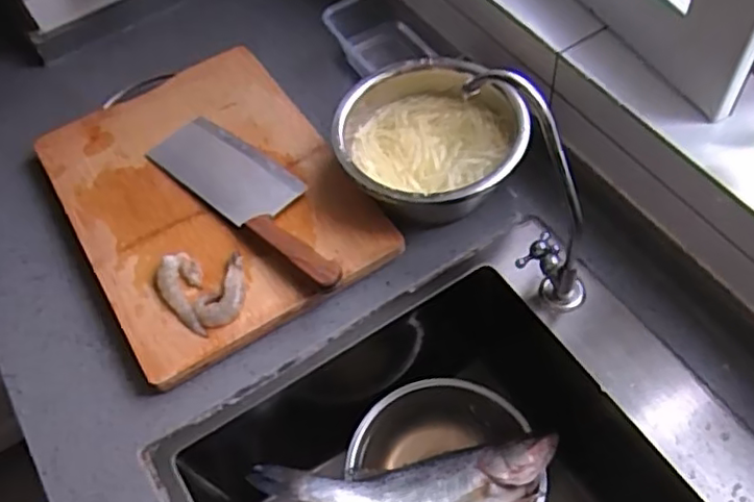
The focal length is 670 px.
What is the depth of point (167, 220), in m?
0.71
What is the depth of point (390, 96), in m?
0.66
